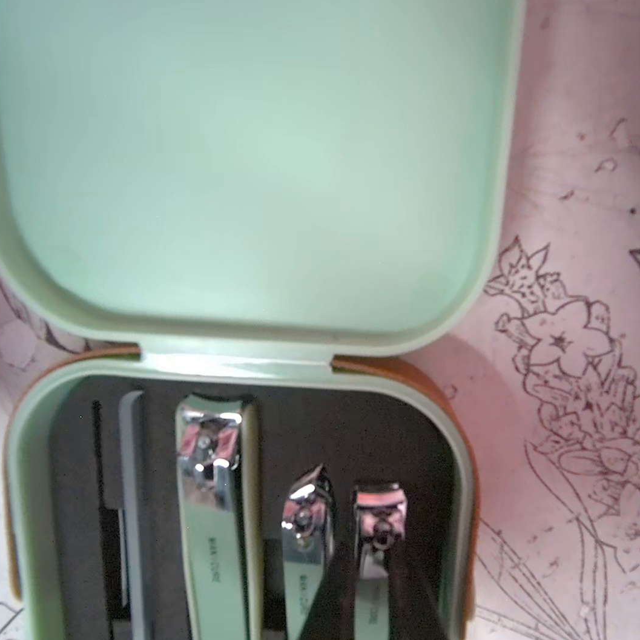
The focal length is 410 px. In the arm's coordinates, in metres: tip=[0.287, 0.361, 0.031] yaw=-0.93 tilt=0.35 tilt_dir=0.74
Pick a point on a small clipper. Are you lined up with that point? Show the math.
Small clipper: pixel (380, 507)
Going straight down, the gripper lands at: (373, 550)
Error right in the picture ~ 0.002 m
Error up in the picture ~ 0.011 m
Picture right, in the arm's axes = (cos(yaw), sin(yaw)) = (cos(-0.93), sin(-0.93)) = (0.598, -0.802)
Picture up, in the arm's axes = (-sin(yaw), cos(yaw)) = (0.802, 0.598)
Move = error right * picture right + error up * picture up = 0.002 * (0.598, -0.802) + 0.011 * (0.802, 0.598) = (0.010, 0.005) m
Target = tip + move = (0.287, 0.361) + (0.010, 0.005) = (0.297, 0.366) m
Distance to move = sqrt(0.010**2 + 0.005**2) = 0.011 m
Lined up (within 0.02 m)? 0.011 < 0.02, so yes
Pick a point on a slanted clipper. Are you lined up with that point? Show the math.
Slanted clipper: pixel (303, 532)
Going straight down, the gripper lands at: (373, 550)
Error right in the picture ~ -0.017 m
Error up in the picture ~ 0.005 m
Picture right, in the arm's axes = (cos(yaw), sin(yaw)) = (cos(-0.93), sin(-0.93)) = (0.598, -0.802)
Picture up, in the arm's axes = (-sin(yaw), cos(yaw)) = (0.802, 0.598)
Move = error right * picture right + error up * picture up = -0.017 * (0.598, -0.802) + 0.005 * (0.802, 0.598) = (-0.006, 0.017) m
Target = tip + move = (0.287, 0.361) + (-0.006, 0.017) = (0.281, 0.378) m
Distance to move = sqrt((-0.006)**2 + 0.017**2) = 0.018 m
Lined up (within 0.02 m)? 0.018 < 0.02, so yes
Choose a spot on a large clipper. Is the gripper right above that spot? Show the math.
Large clipper: pixel (215, 545)
Going straight down, the gripper lands at: (373, 550)
Error right in the picture ~ -0.038 m
Error up in the picture ~ 0.003 m
Picture right, in the arm's axes = (cos(yaw), sin(yaw)) = (cos(-0.93), sin(-0.93)) = (0.598, -0.802)
Picture up, in the arm's axes = (-sin(yaw), cos(yaw)) = (0.802, 0.598)
Move = error right * picture right + error up * picture up = -0.038 * (0.598, -0.802) + 0.003 * (0.802, 0.598) = (-0.020, 0.032) m
Target = tip + move = (0.287, 0.361) + (-0.020, 0.032) = (0.267, 0.393) m
Distance to move = sqrt((-0.020)**2 + 0.032**2) = 0.038 m
Lined up (within 0.02 m)? 0.038 >= 0.02, so no
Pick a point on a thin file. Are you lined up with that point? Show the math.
Thin file: pixel (135, 513)
Going straight down, the gripper lands at: (373, 550)
Error right in the picture ~ -0.060 m
Error up in the picture ~ 0.008 m
Picture right, in the arm's axes = (cos(yaw), sin(yaw)) = (cos(-0.93), sin(-0.93)) = (0.598, -0.802)
Picture up, in the arm's axes = (-sin(yaw), cos(yaw)) = (0.802, 0.598)
Move = error right * picture right + error up * picture up = -0.060 * (0.598, -0.802) + 0.008 * (0.802, 0.598) = (-0.029, 0.053) m
Target = tip + move = (0.287, 0.361) + (-0.029, 0.053) = (0.258, 0.414) m
Distance to move = sqrt((-0.029)**2 + 0.053**2) = 0.060 m
Lined up (within 0.02 m)? 0.060 >= 0.02, so no
